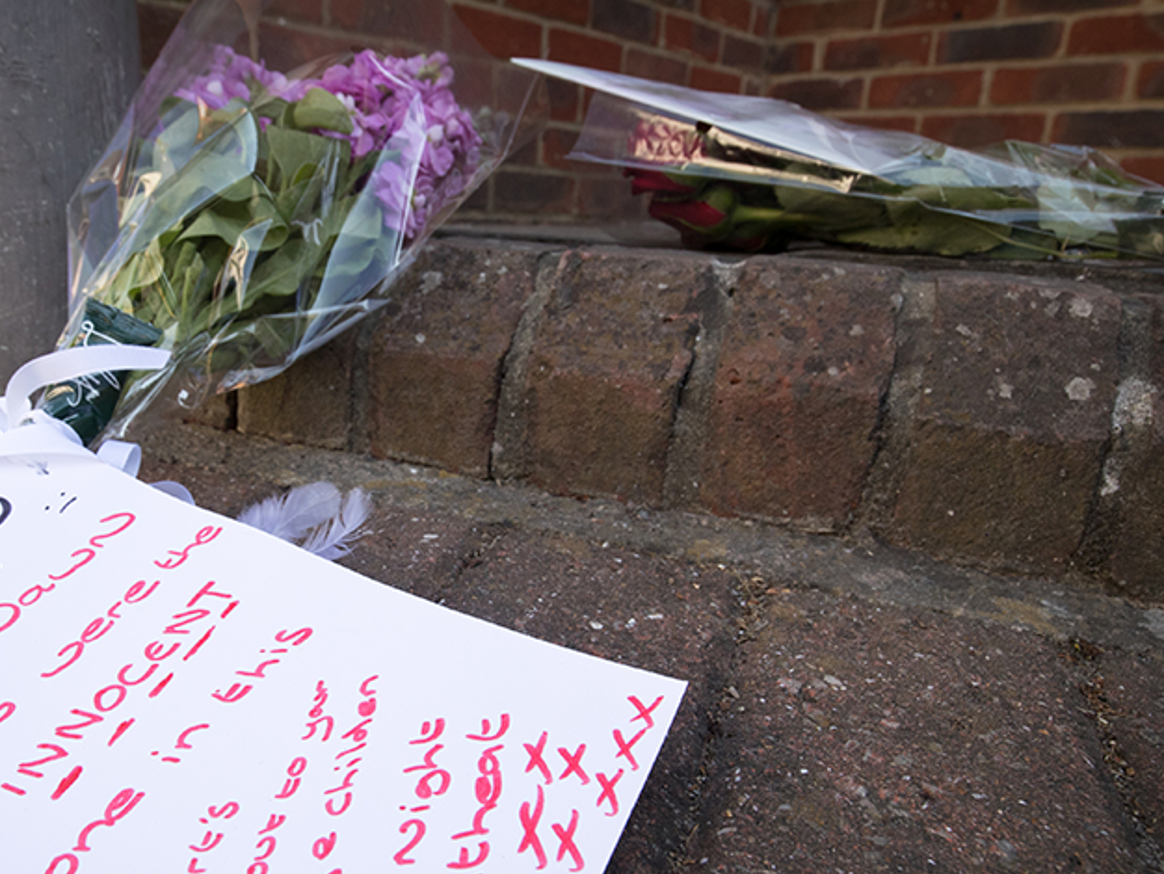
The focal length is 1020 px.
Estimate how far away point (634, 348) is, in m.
0.47
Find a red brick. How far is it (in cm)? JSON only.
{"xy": [798, 391], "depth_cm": 44.0}
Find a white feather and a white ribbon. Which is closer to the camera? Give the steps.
White feather: at (313, 517), depth ≈ 44.5 cm
White ribbon: at (49, 428), depth ≈ 39.3 cm
Comparison: 39.3 < 44.5
Closer to the camera: white ribbon
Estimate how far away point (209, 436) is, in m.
0.55
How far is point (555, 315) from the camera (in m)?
0.48
